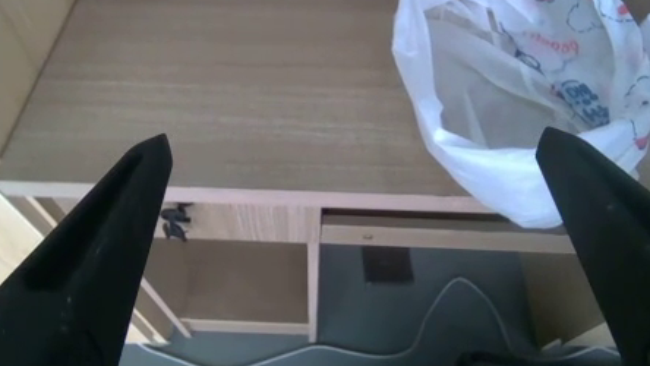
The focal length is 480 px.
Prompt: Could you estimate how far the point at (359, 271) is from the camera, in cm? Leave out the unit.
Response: 117.4

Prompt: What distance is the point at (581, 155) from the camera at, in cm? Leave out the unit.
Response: 11.5

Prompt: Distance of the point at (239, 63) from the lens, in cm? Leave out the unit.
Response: 54.5

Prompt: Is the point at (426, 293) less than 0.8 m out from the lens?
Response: no

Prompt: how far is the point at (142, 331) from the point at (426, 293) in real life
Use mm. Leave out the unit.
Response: 626

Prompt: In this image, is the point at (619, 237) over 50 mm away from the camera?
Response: yes

